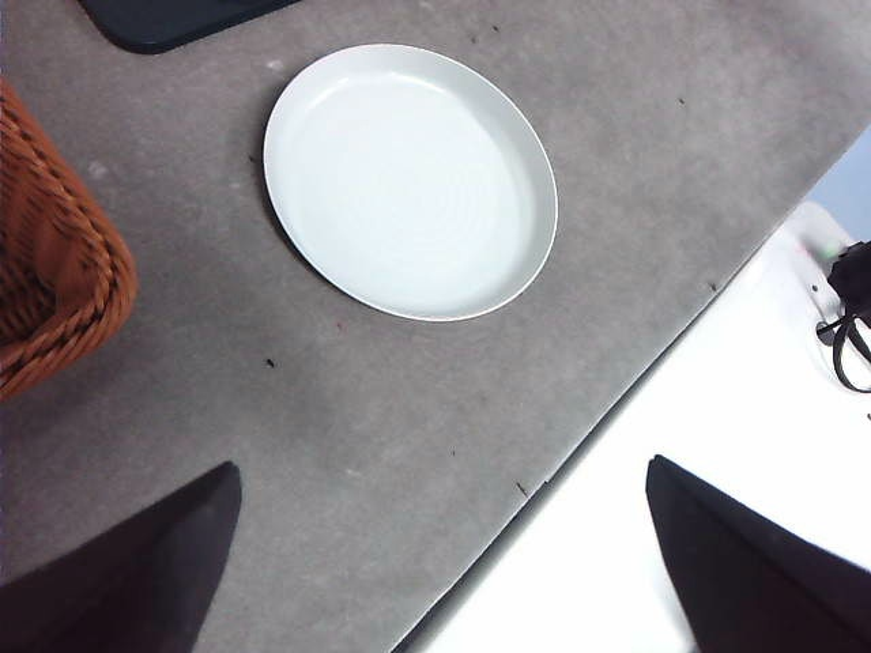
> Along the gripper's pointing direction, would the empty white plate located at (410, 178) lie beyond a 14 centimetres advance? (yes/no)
yes
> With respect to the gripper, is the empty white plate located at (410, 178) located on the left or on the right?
left
